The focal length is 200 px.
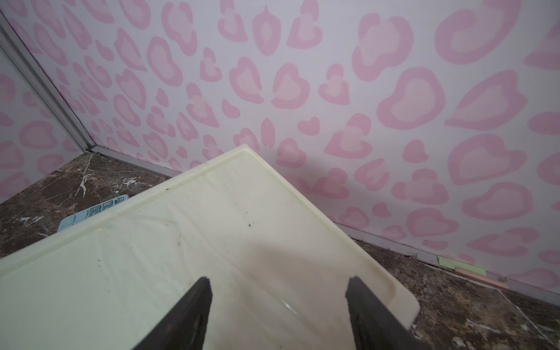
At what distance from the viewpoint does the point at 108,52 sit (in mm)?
371

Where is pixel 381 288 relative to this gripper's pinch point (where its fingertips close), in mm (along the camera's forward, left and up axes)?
(26, -64, -14)

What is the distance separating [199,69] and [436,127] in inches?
14.17

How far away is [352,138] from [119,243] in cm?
29.9

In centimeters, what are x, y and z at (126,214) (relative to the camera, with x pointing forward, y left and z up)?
(16.4, 12.7, -3.0)

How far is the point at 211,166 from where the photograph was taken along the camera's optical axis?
20.4 cm

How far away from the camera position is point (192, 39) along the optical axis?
300 mm

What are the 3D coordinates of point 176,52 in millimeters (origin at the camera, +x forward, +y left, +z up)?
(322, 167, 191)

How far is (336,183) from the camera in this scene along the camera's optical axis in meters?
0.367

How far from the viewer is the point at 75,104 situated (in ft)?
1.688

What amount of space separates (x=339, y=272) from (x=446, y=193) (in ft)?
0.909

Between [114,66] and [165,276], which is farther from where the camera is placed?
[114,66]

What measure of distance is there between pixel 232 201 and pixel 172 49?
0.289 m

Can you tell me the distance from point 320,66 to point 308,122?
0.254 feet

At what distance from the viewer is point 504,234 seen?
12.04 inches

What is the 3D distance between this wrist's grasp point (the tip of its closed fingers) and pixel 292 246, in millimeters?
52

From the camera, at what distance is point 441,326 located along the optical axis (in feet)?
0.954

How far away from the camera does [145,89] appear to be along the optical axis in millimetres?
395

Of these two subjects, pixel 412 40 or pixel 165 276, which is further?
pixel 412 40

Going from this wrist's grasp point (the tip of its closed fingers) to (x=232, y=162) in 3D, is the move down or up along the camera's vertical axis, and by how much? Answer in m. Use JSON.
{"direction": "up", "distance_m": 0.064}

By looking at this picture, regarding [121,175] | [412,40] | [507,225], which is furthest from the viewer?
[121,175]

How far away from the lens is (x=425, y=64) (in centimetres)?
22.0

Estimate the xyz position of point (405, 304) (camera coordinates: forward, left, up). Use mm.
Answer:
(114, -75, -69)

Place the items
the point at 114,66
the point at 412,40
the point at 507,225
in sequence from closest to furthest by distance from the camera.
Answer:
1. the point at 412,40
2. the point at 507,225
3. the point at 114,66

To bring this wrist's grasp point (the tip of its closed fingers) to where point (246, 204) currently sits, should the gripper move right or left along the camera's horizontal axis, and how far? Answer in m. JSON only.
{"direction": "left", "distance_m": 0.029}

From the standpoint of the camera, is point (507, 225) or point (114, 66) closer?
point (507, 225)

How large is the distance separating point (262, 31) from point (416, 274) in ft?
1.433
